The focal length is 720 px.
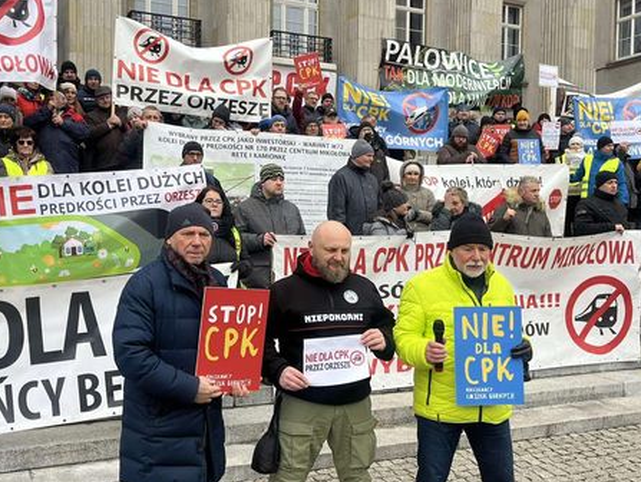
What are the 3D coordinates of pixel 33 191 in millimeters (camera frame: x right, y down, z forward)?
(-2364, -408, 5862)

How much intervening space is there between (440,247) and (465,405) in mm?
3795

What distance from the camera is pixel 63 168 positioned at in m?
8.20

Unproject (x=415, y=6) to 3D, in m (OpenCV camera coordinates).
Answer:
(3.07, -7.64, 23.99)

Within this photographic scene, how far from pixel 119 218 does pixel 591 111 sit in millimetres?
9708

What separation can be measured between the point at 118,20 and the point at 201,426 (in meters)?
6.79

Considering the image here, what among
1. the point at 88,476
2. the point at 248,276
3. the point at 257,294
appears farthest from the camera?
the point at 248,276

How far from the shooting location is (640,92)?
14058 millimetres

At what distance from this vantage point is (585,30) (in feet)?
82.3

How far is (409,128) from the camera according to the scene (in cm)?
1207

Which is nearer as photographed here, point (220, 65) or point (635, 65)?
point (220, 65)

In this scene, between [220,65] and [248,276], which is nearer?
[248,276]

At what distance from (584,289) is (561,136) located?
234 inches

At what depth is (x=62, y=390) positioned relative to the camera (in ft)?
17.8

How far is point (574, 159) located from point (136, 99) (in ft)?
22.2

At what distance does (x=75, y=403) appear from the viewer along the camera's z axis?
5460 mm

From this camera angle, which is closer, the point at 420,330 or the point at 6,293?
the point at 420,330

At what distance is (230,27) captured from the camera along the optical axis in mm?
18542

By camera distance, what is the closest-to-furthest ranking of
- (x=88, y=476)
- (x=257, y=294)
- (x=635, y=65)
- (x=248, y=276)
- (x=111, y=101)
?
1. (x=257, y=294)
2. (x=88, y=476)
3. (x=248, y=276)
4. (x=111, y=101)
5. (x=635, y=65)

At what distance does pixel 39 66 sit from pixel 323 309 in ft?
15.4

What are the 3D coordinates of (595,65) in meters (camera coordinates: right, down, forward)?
(11.59, -7.41, 31.42)

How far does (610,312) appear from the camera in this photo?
827cm

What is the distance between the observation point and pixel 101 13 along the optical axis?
16.8 m
